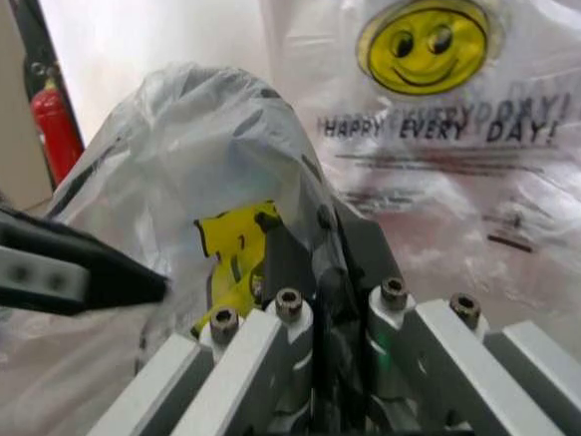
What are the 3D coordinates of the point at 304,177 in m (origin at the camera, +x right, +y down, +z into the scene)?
(0.005, -0.011, 0.116)

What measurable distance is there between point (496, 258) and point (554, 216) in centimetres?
5.4

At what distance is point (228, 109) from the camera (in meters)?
0.149

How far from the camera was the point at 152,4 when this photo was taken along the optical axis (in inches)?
20.41

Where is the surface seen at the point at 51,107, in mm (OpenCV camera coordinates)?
(-587, -204, 767)

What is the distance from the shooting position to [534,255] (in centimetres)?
28.4

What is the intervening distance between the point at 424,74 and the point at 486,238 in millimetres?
134

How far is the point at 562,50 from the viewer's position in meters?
0.252

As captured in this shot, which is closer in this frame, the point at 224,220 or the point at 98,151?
the point at 224,220

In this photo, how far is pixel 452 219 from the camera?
331 mm

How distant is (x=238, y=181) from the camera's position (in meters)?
0.140

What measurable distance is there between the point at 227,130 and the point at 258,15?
0.339 meters

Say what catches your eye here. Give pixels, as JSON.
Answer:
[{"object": "film", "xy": [214, 153]}]

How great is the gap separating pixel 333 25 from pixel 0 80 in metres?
2.186

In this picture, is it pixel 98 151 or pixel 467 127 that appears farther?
pixel 467 127

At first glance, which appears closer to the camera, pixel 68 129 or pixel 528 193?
pixel 528 193

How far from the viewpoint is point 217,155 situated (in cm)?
14.2

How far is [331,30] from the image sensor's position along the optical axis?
1.165ft
